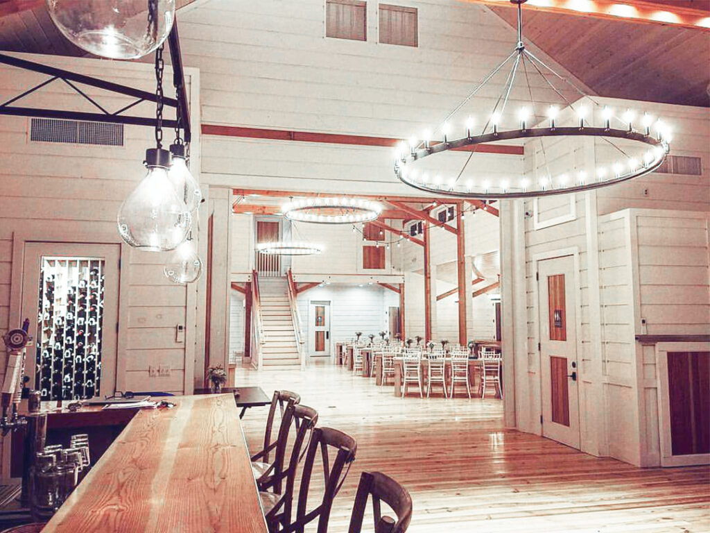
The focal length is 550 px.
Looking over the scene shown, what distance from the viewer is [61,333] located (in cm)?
543

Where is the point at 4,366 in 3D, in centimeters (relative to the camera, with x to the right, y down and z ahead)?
(-334, 95, 529)

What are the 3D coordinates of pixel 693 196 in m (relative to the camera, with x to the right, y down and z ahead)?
(4.14, -0.86, 6.78)

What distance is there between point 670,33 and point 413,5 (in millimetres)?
3177

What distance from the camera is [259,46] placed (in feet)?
23.1

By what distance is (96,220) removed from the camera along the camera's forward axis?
5.56 meters

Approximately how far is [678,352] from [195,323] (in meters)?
5.33

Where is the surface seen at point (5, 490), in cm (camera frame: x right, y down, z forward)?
(-157, 100, 248)

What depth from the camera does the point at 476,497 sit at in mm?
4859

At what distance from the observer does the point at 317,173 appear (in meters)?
7.27

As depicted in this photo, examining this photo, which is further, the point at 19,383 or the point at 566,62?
the point at 566,62

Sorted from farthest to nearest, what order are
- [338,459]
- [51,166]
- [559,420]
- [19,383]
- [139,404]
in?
[559,420]
[51,166]
[139,404]
[19,383]
[338,459]

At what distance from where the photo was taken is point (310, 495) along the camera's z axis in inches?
193

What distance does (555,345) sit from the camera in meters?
7.05

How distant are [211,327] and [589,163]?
5.13 meters

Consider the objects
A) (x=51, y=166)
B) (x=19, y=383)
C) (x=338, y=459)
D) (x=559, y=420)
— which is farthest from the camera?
(x=559, y=420)

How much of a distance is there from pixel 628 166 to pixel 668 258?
3.69 ft

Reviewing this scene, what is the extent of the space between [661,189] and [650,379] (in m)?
2.34

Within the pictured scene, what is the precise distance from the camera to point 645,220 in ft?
19.8

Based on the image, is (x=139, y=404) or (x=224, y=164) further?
(x=224, y=164)

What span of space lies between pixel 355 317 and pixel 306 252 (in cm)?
522

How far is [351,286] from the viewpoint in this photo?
22.1 metres

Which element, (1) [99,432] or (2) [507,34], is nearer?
(1) [99,432]
